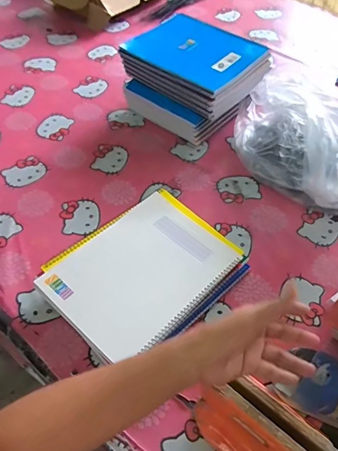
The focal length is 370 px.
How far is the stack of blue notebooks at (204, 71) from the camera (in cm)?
81.0
